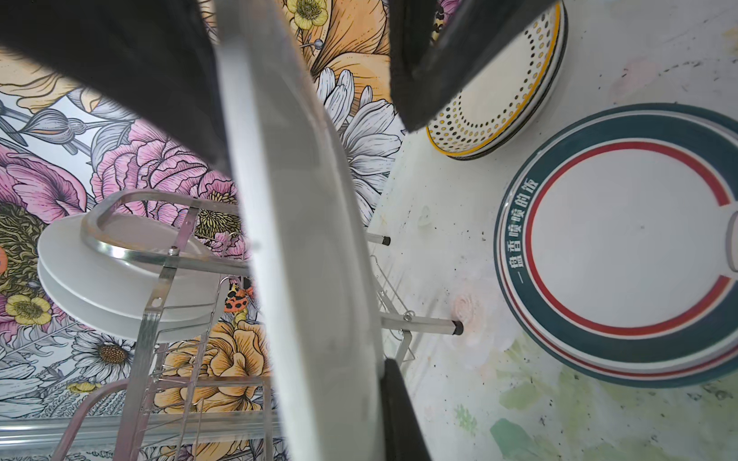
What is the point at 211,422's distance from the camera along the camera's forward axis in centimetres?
75.2

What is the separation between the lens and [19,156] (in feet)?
1.47

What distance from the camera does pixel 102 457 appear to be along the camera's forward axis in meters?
0.64

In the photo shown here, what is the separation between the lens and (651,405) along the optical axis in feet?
0.73

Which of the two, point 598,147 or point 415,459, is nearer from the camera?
point 415,459

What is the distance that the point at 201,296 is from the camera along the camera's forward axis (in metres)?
0.31

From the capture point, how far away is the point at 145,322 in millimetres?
246

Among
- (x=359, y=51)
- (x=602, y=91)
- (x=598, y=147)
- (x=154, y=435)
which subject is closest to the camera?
(x=598, y=147)

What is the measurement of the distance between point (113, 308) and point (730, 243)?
1.476 ft

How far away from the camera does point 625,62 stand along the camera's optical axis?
10.62 inches

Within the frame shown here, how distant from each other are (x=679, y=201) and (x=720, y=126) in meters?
0.05

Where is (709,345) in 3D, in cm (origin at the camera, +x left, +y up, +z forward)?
(-19.8, -6.2, 18.1)

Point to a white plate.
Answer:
(306,227)

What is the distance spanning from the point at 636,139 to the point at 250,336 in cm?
73.5

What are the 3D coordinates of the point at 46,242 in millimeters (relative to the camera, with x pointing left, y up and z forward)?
(290, -9, 277)

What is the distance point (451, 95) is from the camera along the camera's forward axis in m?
0.06

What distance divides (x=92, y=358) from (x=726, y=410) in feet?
2.87

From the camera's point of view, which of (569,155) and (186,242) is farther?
(186,242)
